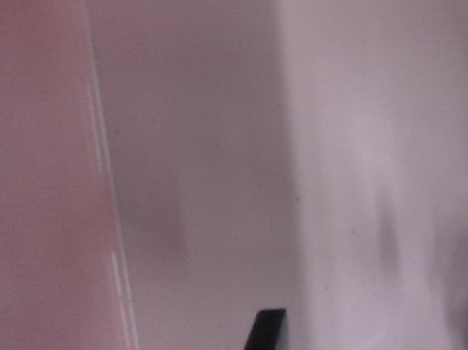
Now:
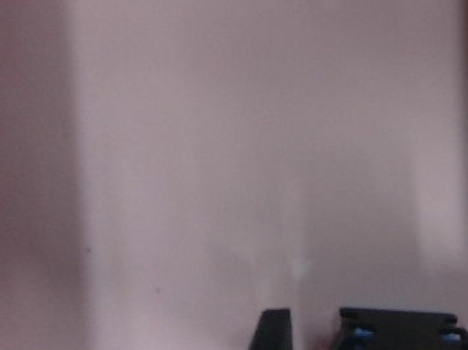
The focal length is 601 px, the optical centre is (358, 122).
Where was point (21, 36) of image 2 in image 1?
[242, 29]
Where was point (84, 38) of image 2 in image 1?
[291, 27]
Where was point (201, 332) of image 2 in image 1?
[389, 265]
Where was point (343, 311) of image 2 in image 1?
out of view
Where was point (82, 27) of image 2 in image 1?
[288, 19]
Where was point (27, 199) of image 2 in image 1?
[249, 159]
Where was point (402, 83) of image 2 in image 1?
out of view
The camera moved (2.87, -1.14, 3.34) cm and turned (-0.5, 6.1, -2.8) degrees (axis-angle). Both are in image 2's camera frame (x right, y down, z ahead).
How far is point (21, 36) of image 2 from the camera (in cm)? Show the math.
Match in image 1: (242, 29)
Lens distortion: small
Corrected for the turn = (242, 29) rotated by (0.5, -6.1, 2.8) degrees = (179, 14)
Disparity in x = 179 - 21 = 158 px
Pixels from centre = 179 - 358 = -179 px
Depth = (focal length * move right - pixels from centre * move ahead) / disparity = (601 * 2.87 - (-179) * 3.34) / 158 = (1724.87 - (-597.86)) / 158 = 2322.73 / 158 = 14.7 cm
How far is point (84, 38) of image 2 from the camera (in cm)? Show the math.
Match in image 1: (291, 27)
Lens distortion: small
Corrected for the turn = (291, 27) rotated by (0.5, -6.1, 2.8) degrees = (230, 15)
Disparity in x = 230 - 84 = 146 px
Pixels from centre = 230 - 358 = -128 px
Depth = (focal length * move right - pixels from centre * move ahead) / disparity = (601 * 2.87 - (-128) * 3.34) / 146 = (1724.87 - (-427.52)) / 146 = 2152.39 / 146 = 14.7 cm
